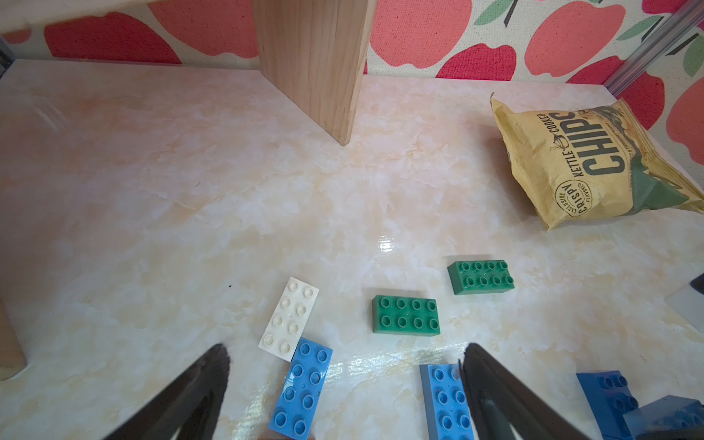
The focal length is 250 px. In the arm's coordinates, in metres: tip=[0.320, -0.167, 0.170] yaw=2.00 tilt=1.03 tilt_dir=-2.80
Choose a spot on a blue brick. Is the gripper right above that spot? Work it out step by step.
Blue brick: pixel (292, 420)
Going straight down, the gripper lands at: (324, 367)
Error right in the image ≈ -0.023 m
Error up in the image ≈ -0.034 m
Image right, in the arm's axes = (cos(yaw), sin(yaw)) = (cos(2.00), sin(2.00)) = (-0.416, 0.909)
Image up, in the arm's axes = (-sin(yaw), cos(yaw)) = (-0.909, -0.416)
Move = error right × image right + error up × image up = -0.023 × (-0.416, 0.909) + (-0.034) × (-0.909, -0.416) = (0.040, -0.007) m
Target = tip + move = (0.320, -0.167) + (0.040, -0.007) = (0.360, -0.174) m
Length of the move = √(0.040² + (-0.007)²) = 0.041 m
Lined up (within 0.02 m)? 0.041 ≥ 0.02, so no
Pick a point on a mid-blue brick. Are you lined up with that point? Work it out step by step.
Mid-blue brick: pixel (605, 385)
Going straight down, the gripper lands at: (324, 367)
Error right in the image ≈ 0.267 m
Error up in the image ≈ -0.013 m
Image right, in the arm's axes = (cos(yaw), sin(yaw)) = (cos(2.00), sin(2.00)) = (-0.416, 0.909)
Image up, in the arm's axes = (-sin(yaw), cos(yaw)) = (-0.909, -0.416)
Move = error right × image right + error up × image up = 0.267 × (-0.416, 0.909) + (-0.013) × (-0.909, -0.416) = (-0.099, 0.248) m
Target = tip + move = (0.320, -0.167) + (-0.099, 0.248) = (0.221, 0.081) m
Length of the move = √((-0.099)² + 0.248²) = 0.267 m
Lined up (within 0.02 m)? 0.267 ≥ 0.02, so no
